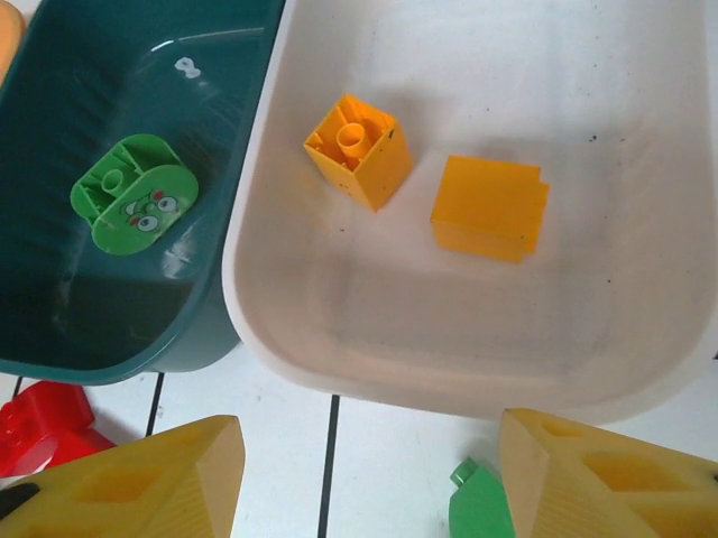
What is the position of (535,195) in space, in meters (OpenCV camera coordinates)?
(0.070, -0.031, 0.174)

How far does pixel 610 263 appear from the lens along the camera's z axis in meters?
0.189

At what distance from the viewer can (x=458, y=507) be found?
0.497ft

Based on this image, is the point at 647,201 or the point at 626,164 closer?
the point at 647,201

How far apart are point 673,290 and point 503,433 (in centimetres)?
9.1

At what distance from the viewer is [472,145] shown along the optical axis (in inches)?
8.81

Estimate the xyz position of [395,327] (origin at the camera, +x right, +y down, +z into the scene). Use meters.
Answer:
(0.017, 0.025, 0.207)

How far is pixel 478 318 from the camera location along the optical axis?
0.650 ft

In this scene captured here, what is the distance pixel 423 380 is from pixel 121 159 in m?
0.194

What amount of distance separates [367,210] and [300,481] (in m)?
0.134

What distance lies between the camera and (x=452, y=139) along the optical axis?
0.228 metres

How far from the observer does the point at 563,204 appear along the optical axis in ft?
0.663

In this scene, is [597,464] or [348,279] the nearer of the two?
[597,464]

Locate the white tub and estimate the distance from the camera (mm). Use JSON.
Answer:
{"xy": [628, 280], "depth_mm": 178}

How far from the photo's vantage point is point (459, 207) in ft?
0.593

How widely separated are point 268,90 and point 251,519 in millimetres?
191

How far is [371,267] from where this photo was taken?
219 mm

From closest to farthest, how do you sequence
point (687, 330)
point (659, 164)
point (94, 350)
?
point (687, 330) → point (659, 164) → point (94, 350)
